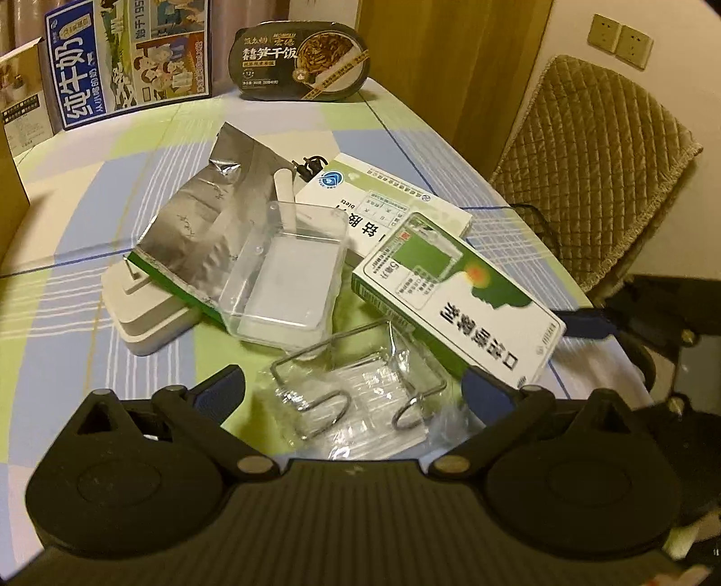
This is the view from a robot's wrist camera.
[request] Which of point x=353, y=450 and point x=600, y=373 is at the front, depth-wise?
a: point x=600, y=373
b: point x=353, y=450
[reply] b
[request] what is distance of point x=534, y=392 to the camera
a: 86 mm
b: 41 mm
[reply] a
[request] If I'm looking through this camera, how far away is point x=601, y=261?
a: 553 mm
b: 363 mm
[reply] a
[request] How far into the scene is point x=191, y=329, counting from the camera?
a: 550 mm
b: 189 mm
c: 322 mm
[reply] b
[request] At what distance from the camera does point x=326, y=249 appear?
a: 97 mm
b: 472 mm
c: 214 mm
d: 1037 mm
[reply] c
